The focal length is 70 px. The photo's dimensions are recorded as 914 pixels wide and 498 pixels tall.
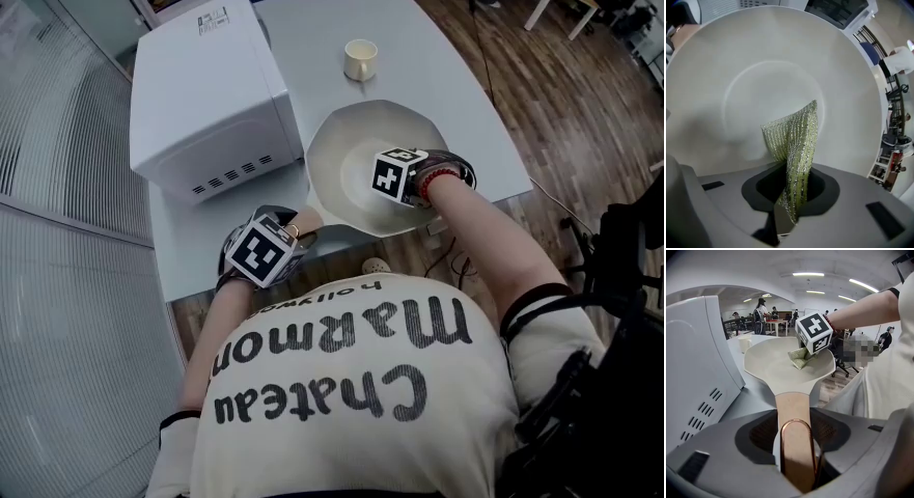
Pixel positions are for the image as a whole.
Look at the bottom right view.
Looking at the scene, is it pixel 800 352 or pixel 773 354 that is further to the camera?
pixel 773 354

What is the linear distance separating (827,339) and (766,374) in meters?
0.240

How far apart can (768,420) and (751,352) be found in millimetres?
270

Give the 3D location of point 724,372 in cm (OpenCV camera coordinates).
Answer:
(-14.9, -0.3, 13.5)

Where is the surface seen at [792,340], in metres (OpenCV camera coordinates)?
(0.013, -0.168, 0.343)

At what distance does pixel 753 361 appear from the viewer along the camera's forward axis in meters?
0.262

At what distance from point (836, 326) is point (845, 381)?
6.052ft

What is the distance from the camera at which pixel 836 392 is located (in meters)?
1.316

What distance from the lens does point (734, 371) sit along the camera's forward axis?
0.535 ft

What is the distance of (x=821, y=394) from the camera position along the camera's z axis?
128.0cm

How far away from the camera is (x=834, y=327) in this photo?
18.8 cm

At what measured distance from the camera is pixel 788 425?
0.077m

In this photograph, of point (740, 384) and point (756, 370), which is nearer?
point (740, 384)

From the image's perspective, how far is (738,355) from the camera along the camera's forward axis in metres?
0.378

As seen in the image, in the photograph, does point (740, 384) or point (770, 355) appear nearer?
point (740, 384)

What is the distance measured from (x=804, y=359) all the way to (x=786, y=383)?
13.3 cm

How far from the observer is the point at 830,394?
4.196 ft

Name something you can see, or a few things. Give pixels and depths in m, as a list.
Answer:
- pan [769, 362]: 0.326 m
- scrubber [799, 356]: 0.302 m
